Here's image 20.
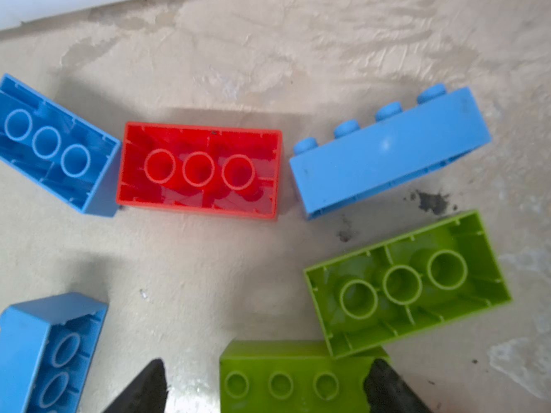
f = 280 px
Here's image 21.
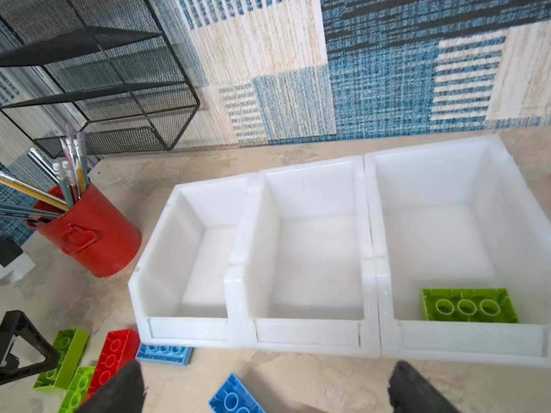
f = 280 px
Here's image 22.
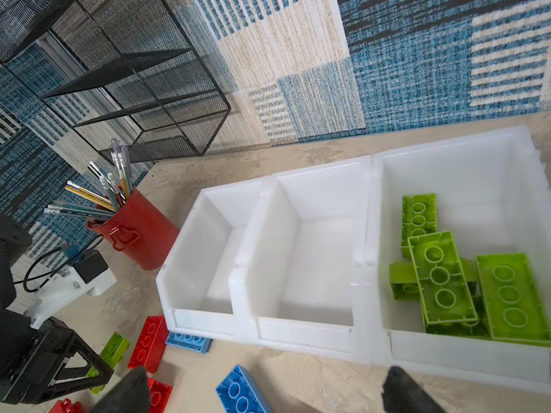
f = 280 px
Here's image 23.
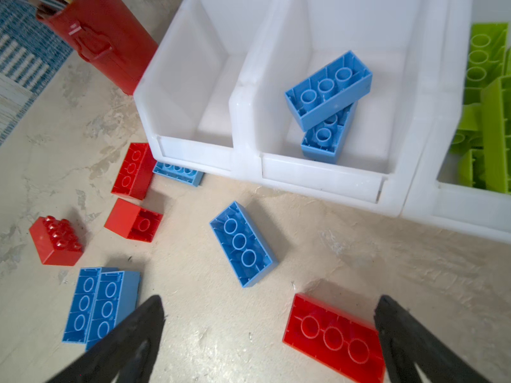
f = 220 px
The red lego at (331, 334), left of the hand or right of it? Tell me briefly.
My answer: right.
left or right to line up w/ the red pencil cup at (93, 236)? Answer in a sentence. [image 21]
That's left.
